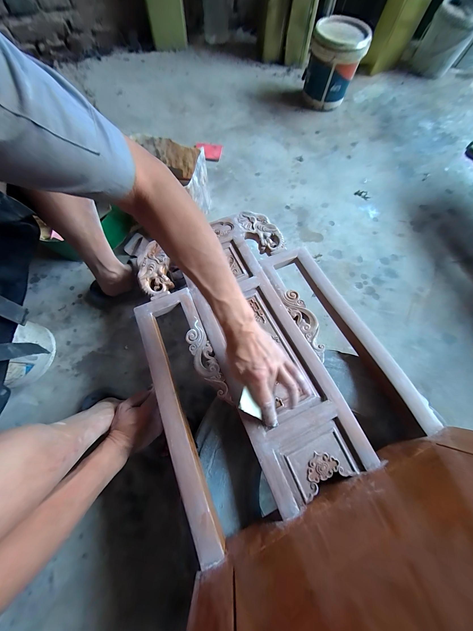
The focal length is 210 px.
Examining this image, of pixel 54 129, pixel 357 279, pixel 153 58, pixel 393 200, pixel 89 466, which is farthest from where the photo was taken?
pixel 153 58

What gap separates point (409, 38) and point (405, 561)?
2.002m

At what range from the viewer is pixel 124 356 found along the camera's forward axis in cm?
57.5

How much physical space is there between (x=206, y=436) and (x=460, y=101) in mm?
1649

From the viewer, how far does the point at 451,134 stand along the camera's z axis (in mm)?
881

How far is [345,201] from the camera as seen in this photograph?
76.0cm

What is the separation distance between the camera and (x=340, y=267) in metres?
0.674

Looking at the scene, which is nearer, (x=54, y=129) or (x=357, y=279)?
(x=54, y=129)

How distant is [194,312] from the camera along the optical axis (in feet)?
1.505

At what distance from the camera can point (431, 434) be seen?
347mm

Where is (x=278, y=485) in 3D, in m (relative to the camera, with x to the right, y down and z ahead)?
(0.064, 0.255, 0.322)

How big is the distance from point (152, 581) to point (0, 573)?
35.7 cm

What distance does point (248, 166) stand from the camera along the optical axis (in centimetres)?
80.5

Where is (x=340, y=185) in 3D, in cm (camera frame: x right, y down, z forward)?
(38.2, -47.3, 77.9)

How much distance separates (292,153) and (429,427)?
0.943 m

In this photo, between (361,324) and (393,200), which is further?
(393,200)

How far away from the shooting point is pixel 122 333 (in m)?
0.592

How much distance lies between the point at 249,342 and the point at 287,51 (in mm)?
1592

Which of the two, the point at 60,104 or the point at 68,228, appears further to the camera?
the point at 68,228

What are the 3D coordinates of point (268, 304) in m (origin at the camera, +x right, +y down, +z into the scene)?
(0.069, -0.023, 0.463)

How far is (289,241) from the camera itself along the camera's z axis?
0.694m

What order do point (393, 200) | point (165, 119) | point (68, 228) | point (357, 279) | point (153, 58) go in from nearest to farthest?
point (68, 228) → point (357, 279) → point (393, 200) → point (165, 119) → point (153, 58)

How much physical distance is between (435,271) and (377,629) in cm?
79.2
